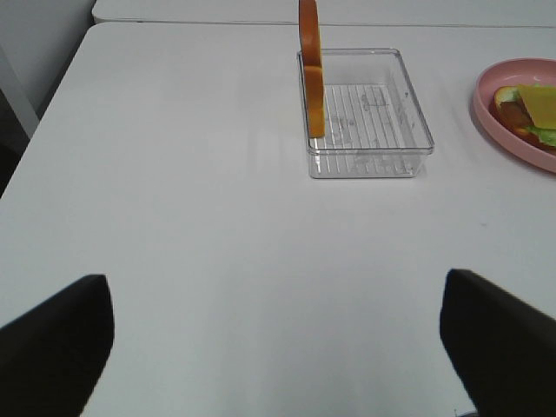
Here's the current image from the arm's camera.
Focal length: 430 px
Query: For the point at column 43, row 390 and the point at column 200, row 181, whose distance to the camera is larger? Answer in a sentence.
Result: The point at column 200, row 181 is further.
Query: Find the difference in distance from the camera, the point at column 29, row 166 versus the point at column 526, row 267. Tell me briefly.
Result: 7.8 cm, approximately.
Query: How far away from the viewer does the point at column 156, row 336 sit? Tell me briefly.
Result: 35.9 cm.
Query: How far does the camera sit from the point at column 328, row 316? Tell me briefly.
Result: Depth: 37.2 cm.
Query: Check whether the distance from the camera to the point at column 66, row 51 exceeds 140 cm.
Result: No.
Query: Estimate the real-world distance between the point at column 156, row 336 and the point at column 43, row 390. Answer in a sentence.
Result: It's about 28.9 cm.
